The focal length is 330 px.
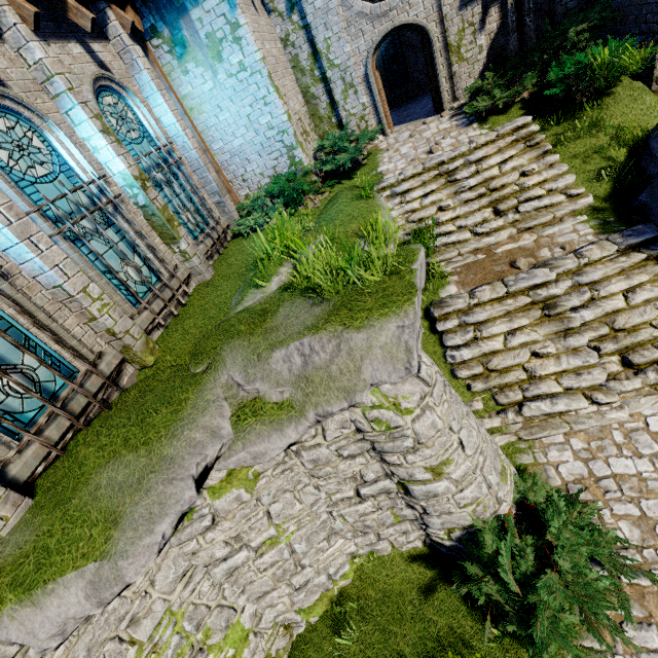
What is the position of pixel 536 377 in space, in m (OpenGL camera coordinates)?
(4.18, -0.98, -6.63)

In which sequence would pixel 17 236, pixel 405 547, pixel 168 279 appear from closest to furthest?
pixel 17 236 → pixel 405 547 → pixel 168 279

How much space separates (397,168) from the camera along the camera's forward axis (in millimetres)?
10164

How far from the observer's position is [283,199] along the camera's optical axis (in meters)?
10.1

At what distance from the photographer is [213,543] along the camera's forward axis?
183 inches

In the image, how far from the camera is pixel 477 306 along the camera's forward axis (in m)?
7.45

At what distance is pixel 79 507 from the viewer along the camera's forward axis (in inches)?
148

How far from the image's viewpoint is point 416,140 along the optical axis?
10.9 m

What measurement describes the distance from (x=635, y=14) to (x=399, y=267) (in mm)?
10272

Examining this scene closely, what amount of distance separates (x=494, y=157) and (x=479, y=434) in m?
7.68

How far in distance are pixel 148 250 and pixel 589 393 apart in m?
9.58

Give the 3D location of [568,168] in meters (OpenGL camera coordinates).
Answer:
(5.95, 4.00, -8.19)

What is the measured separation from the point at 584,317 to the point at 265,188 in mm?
8883

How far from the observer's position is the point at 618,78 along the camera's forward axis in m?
8.16

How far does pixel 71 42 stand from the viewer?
6.91 meters

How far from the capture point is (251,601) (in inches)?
203

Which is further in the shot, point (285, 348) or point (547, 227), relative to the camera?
point (547, 227)

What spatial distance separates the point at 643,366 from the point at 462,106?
978 cm

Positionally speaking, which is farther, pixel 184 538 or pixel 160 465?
pixel 184 538

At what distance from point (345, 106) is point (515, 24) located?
18.0 ft

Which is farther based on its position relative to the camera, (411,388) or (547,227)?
(547,227)

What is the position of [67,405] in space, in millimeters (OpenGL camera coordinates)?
(-3998, -1170, -5027)

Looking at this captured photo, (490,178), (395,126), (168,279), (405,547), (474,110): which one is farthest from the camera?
(395,126)
